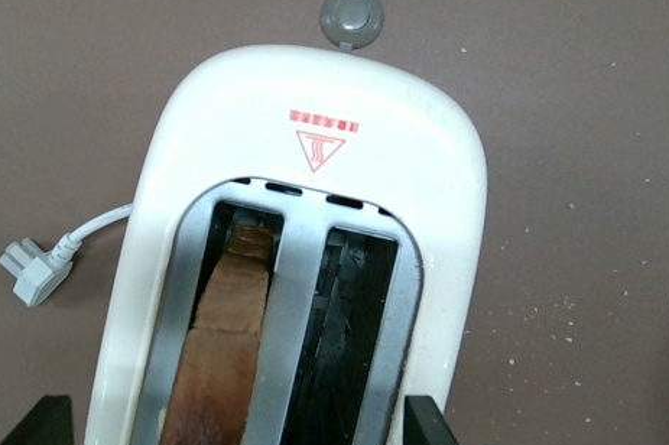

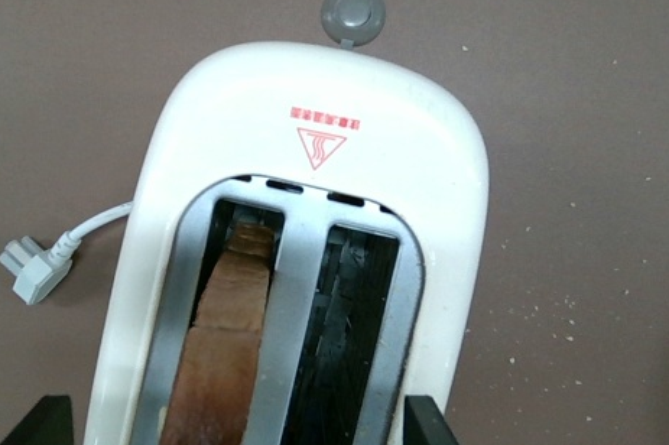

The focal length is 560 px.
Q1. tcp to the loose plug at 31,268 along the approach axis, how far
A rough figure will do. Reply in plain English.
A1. Measured along the approach axis, the fingertips are short of the loose plug at 31,268 by 17 cm.

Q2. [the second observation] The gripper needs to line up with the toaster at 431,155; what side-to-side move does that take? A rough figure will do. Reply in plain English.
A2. The off-center distance of the toaster at 431,155 from the gripper centerline is 6 cm to the right.

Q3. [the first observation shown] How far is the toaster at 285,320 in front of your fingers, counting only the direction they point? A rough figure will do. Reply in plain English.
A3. The approach depth from the fingertips to the toaster at 285,320 is about 4 cm.

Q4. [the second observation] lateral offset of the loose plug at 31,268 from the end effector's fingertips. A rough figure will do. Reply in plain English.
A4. Relative to the jaws, the side-to-side position of the loose plug at 31,268 is 14 cm to the left.

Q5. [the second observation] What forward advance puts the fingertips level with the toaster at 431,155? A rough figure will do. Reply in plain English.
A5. The fingertips would draw even with the toaster at 431,155 after a forward move of 3 cm.

